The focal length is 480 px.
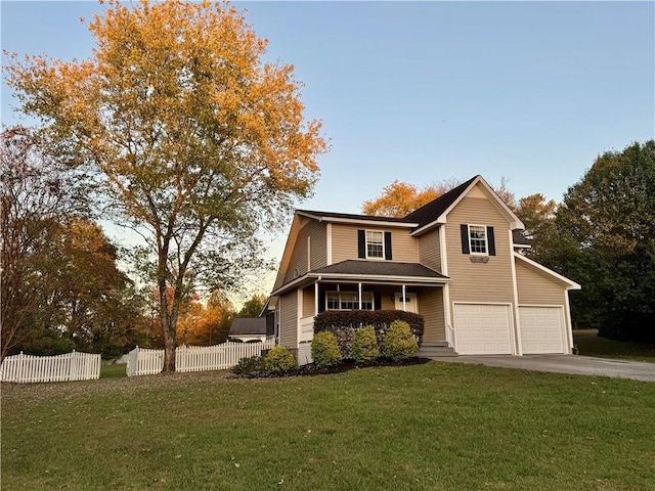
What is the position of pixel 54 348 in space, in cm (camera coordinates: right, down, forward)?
(-1829, 690, 3191)

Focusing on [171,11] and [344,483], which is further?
[171,11]

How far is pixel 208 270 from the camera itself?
62.9ft

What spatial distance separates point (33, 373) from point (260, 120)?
13173 millimetres

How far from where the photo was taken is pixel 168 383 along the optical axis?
14.1 m

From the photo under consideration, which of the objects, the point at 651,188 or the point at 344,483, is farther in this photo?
the point at 651,188

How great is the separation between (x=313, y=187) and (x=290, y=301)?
5.16 m

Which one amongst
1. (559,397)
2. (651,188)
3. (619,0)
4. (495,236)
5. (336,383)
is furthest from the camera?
(651,188)

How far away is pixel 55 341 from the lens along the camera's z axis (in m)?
32.3

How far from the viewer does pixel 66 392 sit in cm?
1312

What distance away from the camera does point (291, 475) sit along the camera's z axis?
5.10 metres

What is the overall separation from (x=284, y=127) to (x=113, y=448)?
16325 mm

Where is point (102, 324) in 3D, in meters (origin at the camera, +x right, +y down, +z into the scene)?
(-15.66, 5.53, 33.16)

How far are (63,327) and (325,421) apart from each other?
33.0m

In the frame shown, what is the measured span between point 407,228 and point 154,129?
1074 cm

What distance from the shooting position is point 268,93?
19781 mm

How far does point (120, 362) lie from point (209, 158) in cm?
3124

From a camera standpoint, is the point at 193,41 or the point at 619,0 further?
the point at 193,41

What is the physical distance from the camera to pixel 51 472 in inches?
215

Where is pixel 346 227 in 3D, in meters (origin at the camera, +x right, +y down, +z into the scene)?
(0.76, -0.72, 19.00)

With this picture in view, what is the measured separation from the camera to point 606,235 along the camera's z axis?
27.0 meters

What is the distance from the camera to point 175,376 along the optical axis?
647 inches

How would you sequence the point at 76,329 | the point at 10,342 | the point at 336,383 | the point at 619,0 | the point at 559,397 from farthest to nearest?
the point at 76,329
the point at 10,342
the point at 619,0
the point at 336,383
the point at 559,397
